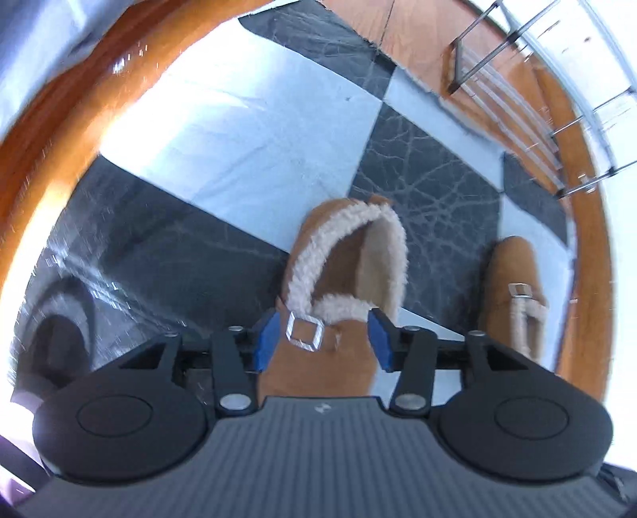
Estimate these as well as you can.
Judge whether the spot at pixel (157, 183) lies more than 510 millimetres away from the camera. Return a boolean. False
does the camera sit more than 800 millimetres from the spot at pixel (446, 226)
Return a boolean. False
What is the distance between the camera and the metal shoe rack at pixel (518, 88)? Roughly is fine. Don't use digits. Six hundred fifty-four millimetres
Tell me how far into the scene the spot at pixel (238, 240) sits, measured from the camera. Roughly is fine. Don't use digits. Two hundred sixty-five millimetres
As seen in the photo, which lies farther from the camera: the spot at pixel (229, 362) or the spot at pixel (99, 293)? The spot at pixel (99, 293)
What distance separates the spot at pixel (470, 151) from the camera? Roughly is fine. Don't use digits. Four hundred thirty-four millimetres
